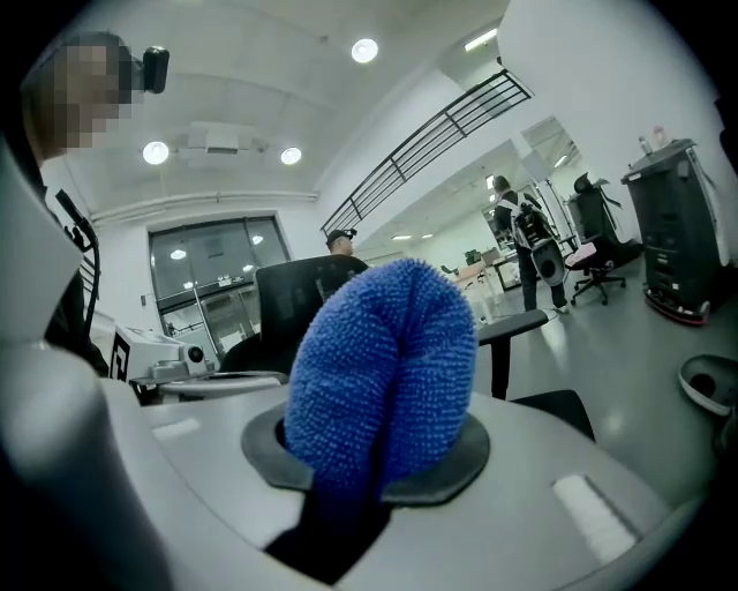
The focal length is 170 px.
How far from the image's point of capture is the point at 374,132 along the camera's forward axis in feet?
11.245

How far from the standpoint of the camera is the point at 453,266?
22.525 feet

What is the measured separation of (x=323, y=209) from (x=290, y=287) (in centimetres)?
572.4

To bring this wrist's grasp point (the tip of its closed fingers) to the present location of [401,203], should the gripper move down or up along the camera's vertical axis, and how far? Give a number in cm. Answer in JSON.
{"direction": "up", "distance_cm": 191.4}

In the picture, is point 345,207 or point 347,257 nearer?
point 347,257

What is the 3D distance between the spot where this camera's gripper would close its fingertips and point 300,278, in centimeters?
30.0

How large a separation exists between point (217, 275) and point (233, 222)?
64.75 inches

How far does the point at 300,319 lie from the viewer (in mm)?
333

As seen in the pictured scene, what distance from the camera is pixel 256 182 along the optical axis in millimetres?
3956

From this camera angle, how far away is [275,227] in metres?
4.816

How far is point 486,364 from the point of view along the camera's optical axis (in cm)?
137.9

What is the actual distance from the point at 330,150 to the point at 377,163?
5.480 ft

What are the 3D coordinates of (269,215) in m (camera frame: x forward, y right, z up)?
(4.663, -3.050, 2.271)

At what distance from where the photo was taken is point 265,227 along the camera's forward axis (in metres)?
4.623

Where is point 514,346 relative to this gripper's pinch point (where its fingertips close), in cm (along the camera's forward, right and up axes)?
(123.2, 139.6, -49.2)

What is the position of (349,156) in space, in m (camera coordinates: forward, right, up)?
(4.085, -0.530, 3.650)

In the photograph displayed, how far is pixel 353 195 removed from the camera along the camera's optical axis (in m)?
4.326

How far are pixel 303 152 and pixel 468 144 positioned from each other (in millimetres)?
4082

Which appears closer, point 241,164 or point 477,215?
point 241,164

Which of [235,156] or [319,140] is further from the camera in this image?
[319,140]

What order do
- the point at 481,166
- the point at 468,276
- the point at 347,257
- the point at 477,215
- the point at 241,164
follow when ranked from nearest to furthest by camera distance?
the point at 347,257, the point at 468,276, the point at 481,166, the point at 241,164, the point at 477,215

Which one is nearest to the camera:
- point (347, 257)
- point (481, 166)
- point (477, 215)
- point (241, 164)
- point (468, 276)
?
point (347, 257)

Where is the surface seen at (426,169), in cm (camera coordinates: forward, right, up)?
(296.8, 112.3, 239.0)

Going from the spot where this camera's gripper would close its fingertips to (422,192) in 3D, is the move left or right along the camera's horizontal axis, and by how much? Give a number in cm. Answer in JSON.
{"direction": "right", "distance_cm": 107.2}

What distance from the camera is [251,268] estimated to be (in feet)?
13.415

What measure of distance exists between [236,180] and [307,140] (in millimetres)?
2167

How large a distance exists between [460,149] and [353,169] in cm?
276.2
